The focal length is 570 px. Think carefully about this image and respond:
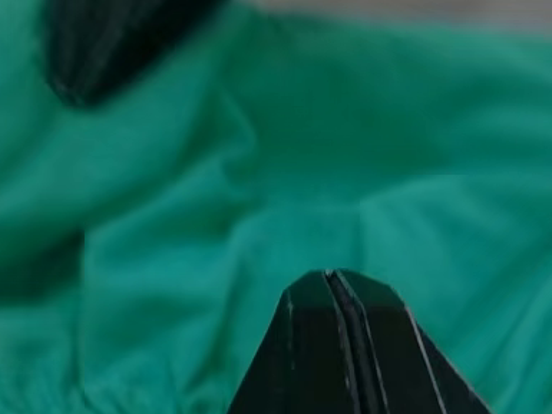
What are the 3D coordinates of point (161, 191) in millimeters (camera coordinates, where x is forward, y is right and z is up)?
(113, -23, 3)

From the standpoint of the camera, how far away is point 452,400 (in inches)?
2.51

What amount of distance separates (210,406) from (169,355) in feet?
0.036

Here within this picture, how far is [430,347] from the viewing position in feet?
0.230

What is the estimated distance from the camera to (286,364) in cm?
6.7

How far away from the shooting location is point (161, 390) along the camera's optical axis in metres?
0.087

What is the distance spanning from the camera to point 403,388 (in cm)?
6.3

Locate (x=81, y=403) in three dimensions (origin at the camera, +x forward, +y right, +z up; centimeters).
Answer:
(8.5, -3.0, -3.1)

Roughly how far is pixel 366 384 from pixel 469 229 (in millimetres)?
57

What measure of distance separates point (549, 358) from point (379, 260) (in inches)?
1.33

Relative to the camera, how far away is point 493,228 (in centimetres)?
11.0

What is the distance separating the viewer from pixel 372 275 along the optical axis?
0.348 ft

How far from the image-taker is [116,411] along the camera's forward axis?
84 mm

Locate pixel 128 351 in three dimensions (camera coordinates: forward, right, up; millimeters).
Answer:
(90, -24, -24)

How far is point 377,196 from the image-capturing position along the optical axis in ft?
0.390
